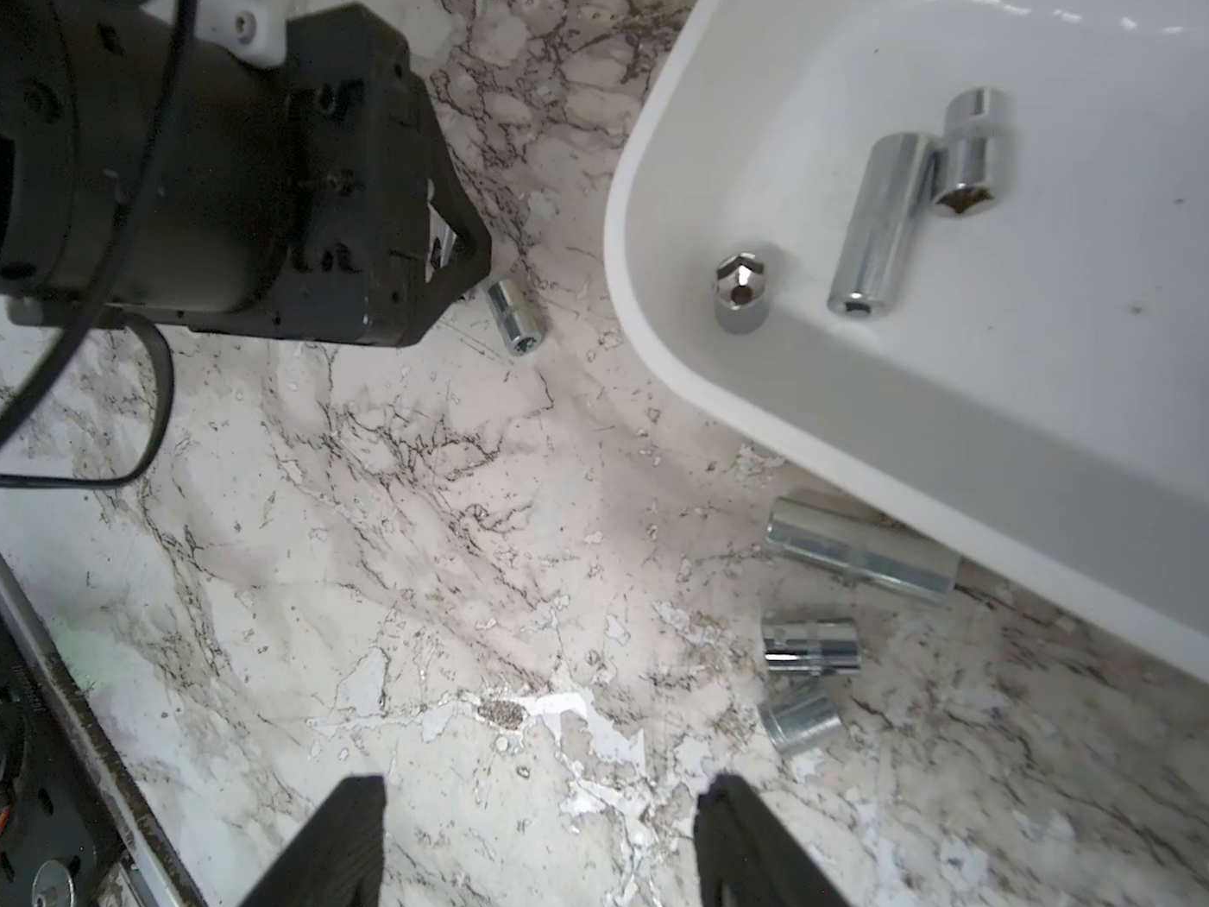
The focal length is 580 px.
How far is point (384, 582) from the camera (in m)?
0.24
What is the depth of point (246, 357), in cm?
28.4
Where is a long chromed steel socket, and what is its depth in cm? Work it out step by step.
Position in the image: (891, 198)
Endpoints: (852, 215), (912, 233)
Span in pixels = sqrt((912 - 852)^2 + (233 - 215)^2) = 63 px
Real span: about 1.7 cm
Distance from the camera = focal length * real span / span in pixels = 580 * 1.7 / 63 = 15.7 cm
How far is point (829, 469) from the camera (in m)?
0.12
